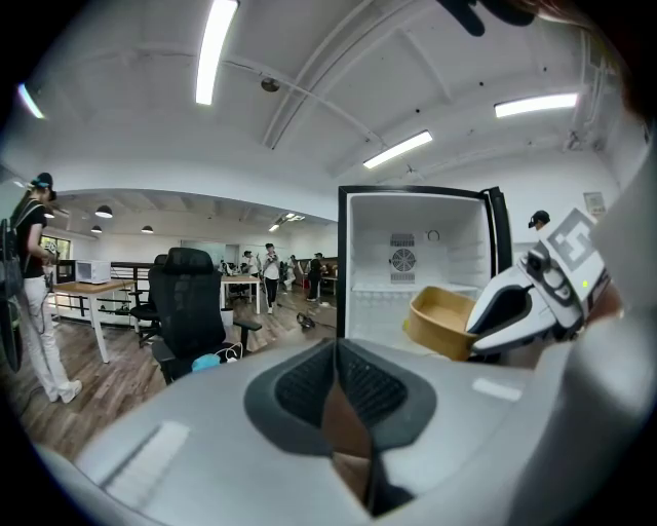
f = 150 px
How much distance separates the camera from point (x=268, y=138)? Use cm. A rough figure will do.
Approx. 240 centimeters
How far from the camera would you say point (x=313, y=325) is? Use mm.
Approx. 720 millimeters
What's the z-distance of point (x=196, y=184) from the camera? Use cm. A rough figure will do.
Approx. 188 centimeters
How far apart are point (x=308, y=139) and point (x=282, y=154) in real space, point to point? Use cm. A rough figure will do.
Approx. 65 centimeters
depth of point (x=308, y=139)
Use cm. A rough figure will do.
Approx. 254 centimeters
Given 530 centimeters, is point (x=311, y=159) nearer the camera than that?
Yes
